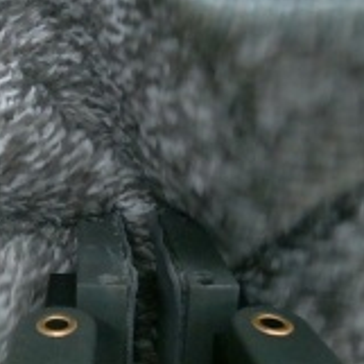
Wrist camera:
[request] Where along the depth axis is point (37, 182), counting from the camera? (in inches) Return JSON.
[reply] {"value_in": 4.1}
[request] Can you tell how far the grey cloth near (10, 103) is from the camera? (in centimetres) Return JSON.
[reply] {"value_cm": 9.9}
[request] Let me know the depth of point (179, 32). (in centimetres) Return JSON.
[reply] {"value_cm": 9.3}
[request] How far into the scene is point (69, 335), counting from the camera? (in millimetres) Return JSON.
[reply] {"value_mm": 69}
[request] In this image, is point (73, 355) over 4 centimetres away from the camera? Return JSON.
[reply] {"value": true}
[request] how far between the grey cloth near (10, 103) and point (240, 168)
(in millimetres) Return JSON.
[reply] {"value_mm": 48}
